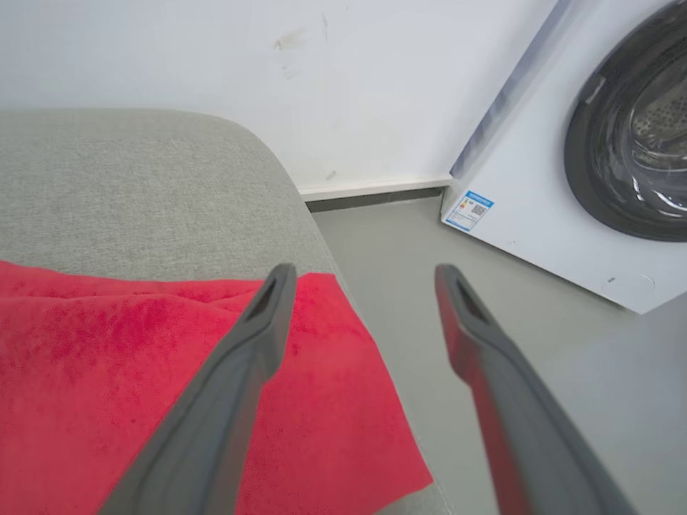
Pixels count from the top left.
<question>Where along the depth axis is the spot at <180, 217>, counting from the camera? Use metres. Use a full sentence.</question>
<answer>From the viewpoint of this photo, the spot at <180, 217> is 0.263 metres away.</answer>
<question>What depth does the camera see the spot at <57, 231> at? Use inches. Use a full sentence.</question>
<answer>Seen from the camera, the spot at <57, 231> lies at a depth of 8.8 inches.</answer>
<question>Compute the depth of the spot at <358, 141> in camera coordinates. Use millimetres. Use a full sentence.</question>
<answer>From where the picture was taken, the spot at <358, 141> is about 708 millimetres away.</answer>
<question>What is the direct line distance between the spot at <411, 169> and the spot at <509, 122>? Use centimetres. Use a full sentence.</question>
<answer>A straight line from the spot at <411, 169> to the spot at <509, 122> would be 23.9 centimetres long.</answer>
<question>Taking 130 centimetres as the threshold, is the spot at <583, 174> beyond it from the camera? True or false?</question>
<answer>False</answer>
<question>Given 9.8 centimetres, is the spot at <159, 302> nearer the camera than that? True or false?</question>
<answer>False</answer>
